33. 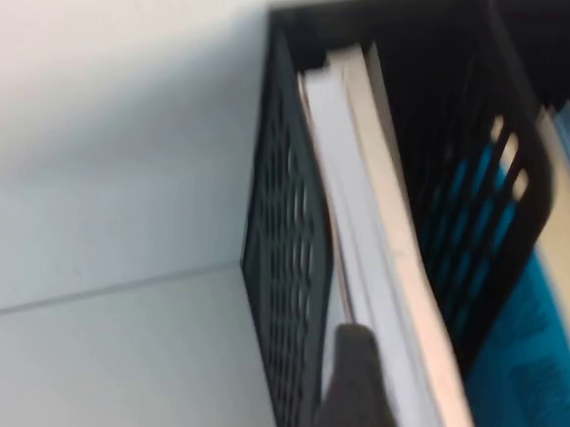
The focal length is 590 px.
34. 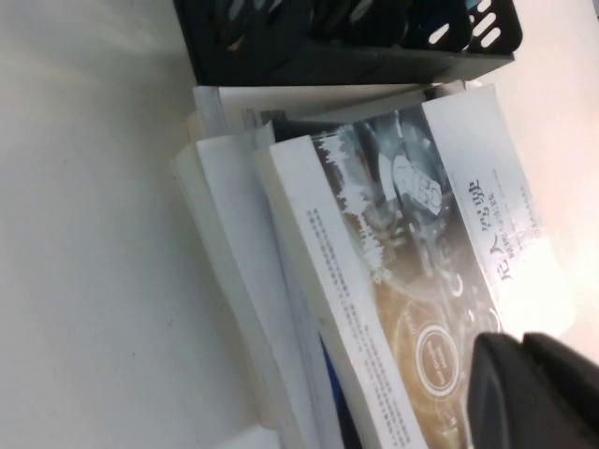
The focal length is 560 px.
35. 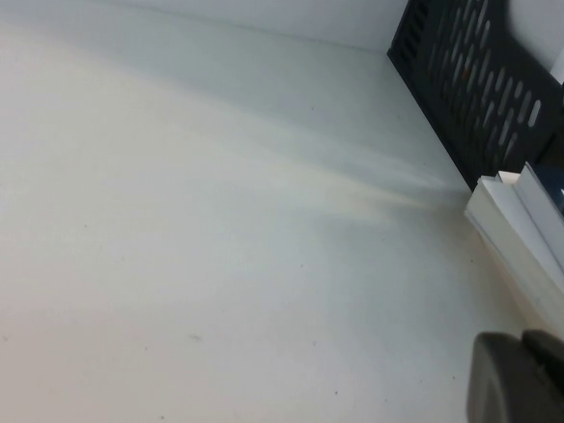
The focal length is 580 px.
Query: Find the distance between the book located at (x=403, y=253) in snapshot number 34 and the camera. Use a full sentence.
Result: The camera sees the book located at (x=403, y=253) in snapshot number 34 at a depth of 32 centimetres.
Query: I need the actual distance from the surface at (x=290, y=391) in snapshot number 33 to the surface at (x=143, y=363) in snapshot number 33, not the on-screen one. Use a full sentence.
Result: A string stretched from the surface at (x=290, y=391) in snapshot number 33 to the surface at (x=143, y=363) in snapshot number 33 would measure 13 centimetres.
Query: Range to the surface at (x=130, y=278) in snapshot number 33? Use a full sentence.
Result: From where the picture was taken, the surface at (x=130, y=278) in snapshot number 33 is about 48 centimetres away.
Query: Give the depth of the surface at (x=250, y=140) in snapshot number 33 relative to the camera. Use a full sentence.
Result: The image puts the surface at (x=250, y=140) in snapshot number 33 at a depth of 36 centimetres.
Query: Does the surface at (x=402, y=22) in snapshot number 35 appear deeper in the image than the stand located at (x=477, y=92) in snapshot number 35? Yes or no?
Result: Yes.
